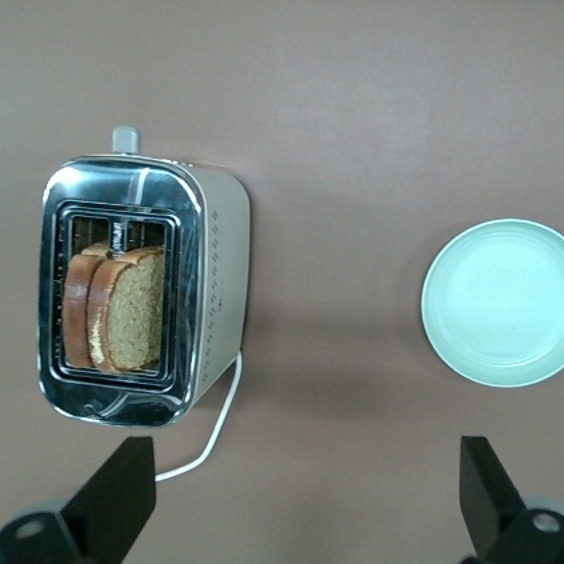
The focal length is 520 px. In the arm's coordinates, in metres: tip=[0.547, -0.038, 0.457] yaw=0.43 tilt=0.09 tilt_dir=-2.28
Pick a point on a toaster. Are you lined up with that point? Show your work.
Toaster: at (219, 286)
Where the gripper would land: (366, 251)
Error right in the image ≈ -0.142 m
Error up in the image ≈ -0.016 m
Image right, in the arm's axes = (cos(yaw), sin(yaw)) = (cos(0.43), sin(0.43)) = (0.909, 0.417)
Image up, in the arm's axes = (-sin(yaw), cos(yaw)) = (-0.417, 0.909)
Move = error right · image right + error up · image up = -0.142 · (0.909, 0.417) + (-0.016) · (-0.417, 0.909) = (-0.122, -0.074) m
Target = tip + move = (0.547, -0.038) + (-0.122, -0.074) = (0.425, -0.112) m
Distance to move = √((-0.122)² + (-0.074)²) = 0.143 m
Lined up (within 0.02 m)? 0.143 ≥ 0.02, so no
